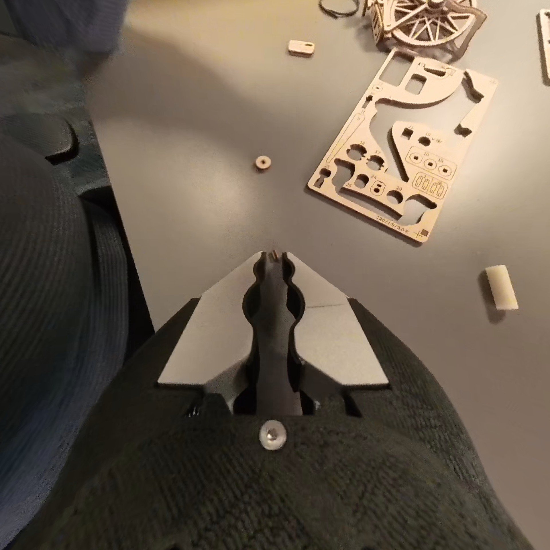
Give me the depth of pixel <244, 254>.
15.7 cm

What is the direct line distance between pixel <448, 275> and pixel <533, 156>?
12.4 cm

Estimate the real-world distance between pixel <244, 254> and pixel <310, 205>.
5.9 cm

